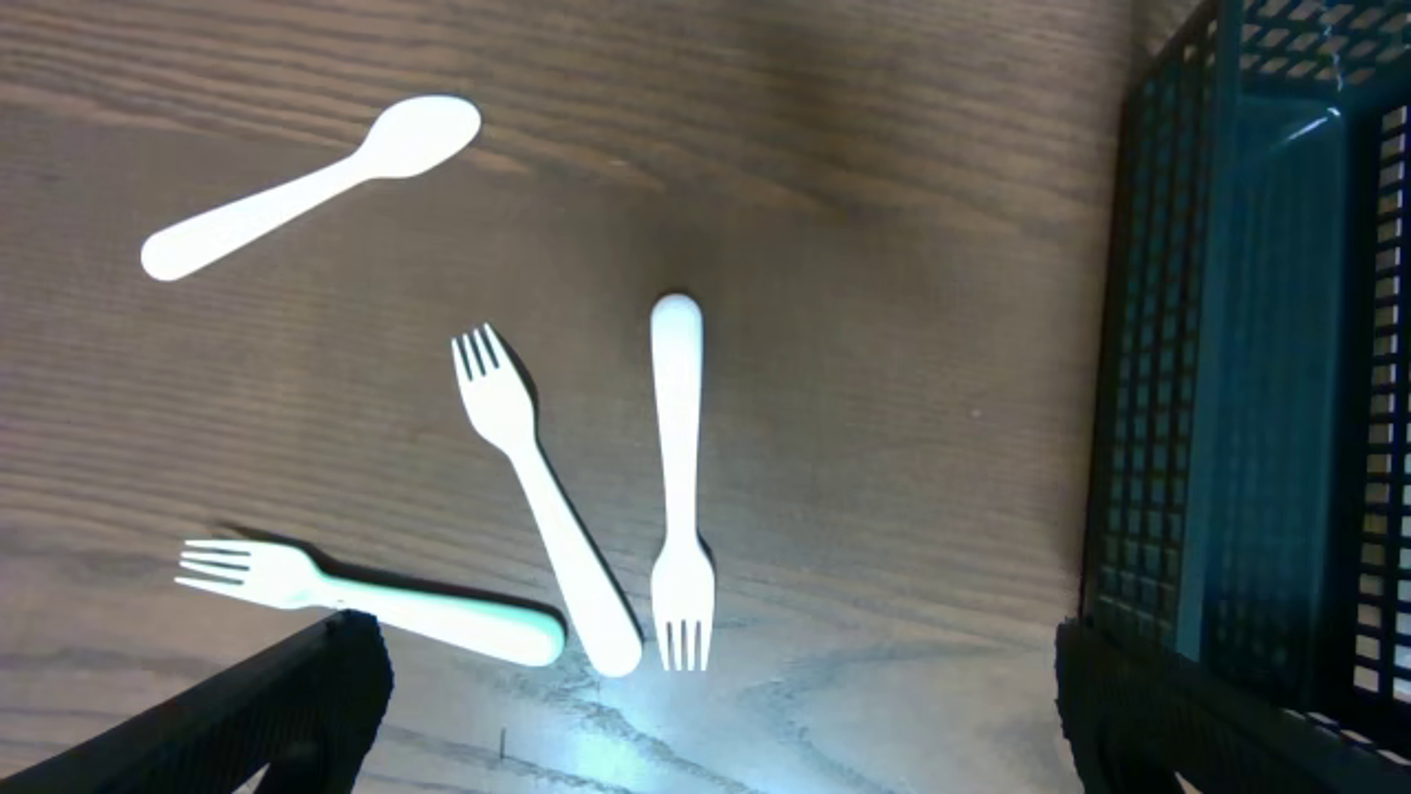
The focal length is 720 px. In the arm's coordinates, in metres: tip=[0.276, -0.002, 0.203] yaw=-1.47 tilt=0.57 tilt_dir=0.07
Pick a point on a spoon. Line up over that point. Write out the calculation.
Spoon: at (424, 131)
Spot straight below the gripper: (697, 533)
Offset right in the image ≈ -0.124 m
Offset up in the image ≈ 0.177 m
Image right, in the arm's axes = (cos(yaw), sin(yaw)) = (cos(-1.47), sin(-1.47)) = (0.101, -0.995)
Image up, in the arm's axes = (-sin(yaw), cos(yaw)) = (0.995, 0.101)
Move = offset right · image right + offset up · image up = -0.124 · (0.101, -0.995) + 0.177 · (0.995, 0.101) = (0.164, 0.141) m
Goal = tip + move = (0.276, -0.002) + (0.164, 0.141) = (0.440, 0.139) m
Distance to move = √(0.164² + 0.141²) = 0.216 m
Lined up already (within 0.02 m)? 0.216 ≥ 0.02, so no
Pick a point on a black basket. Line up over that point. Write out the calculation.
Black basket: at (1246, 570)
Spot straight below the gripper: (697, 533)
Offset right in the image ≈ 0.236 m
Offset up in the image ≈ -0.015 m
Image right, in the arm's axes = (cos(yaw), sin(yaw)) = (cos(-1.47), sin(-1.47)) = (0.101, -0.995)
Image up, in the arm's axes = (-sin(yaw), cos(yaw)) = (0.995, 0.101)
Move = offset right · image right + offset up · image up = 0.236 · (0.101, -0.995) + (-0.015) · (0.995, 0.101) = (0.009, -0.236) m
Goal = tip + move = (0.276, -0.002) + (0.009, -0.236) = (0.285, -0.238) m
Distance to move = √(0.009² + (-0.236)²) = 0.236 m
Lined up already (within 0.02 m)? 0.236 ≥ 0.02, so no
